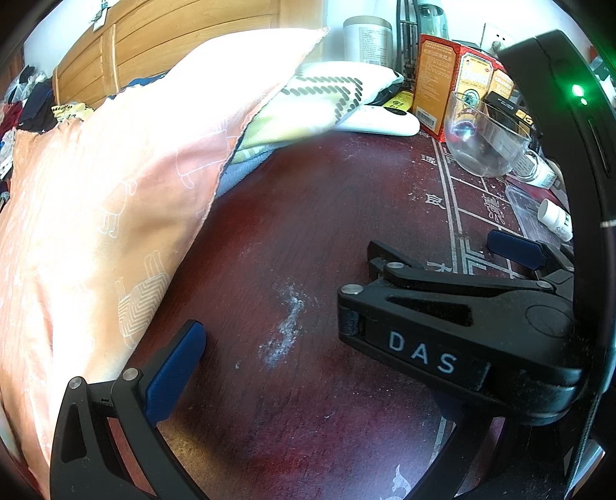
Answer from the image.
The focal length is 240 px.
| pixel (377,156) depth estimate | 167 millimeters |
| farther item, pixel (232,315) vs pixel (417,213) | pixel (417,213) |
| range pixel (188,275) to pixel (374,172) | 134 millimeters |
